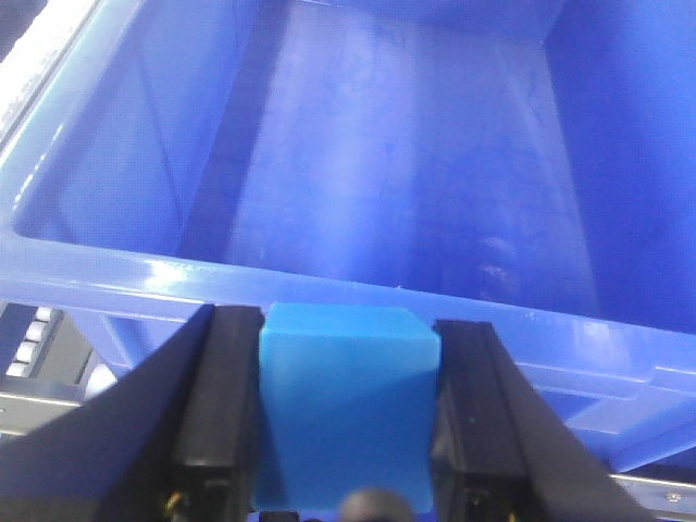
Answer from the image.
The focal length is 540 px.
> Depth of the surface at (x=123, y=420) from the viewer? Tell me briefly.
I'd estimate 2.9 in.
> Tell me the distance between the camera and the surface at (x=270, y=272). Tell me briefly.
Approximately 7.4 in.
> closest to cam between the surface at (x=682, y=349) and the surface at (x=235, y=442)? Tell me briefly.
I'd say the surface at (x=235, y=442).
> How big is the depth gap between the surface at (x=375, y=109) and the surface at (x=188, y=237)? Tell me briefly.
It's 4.1 in deeper.
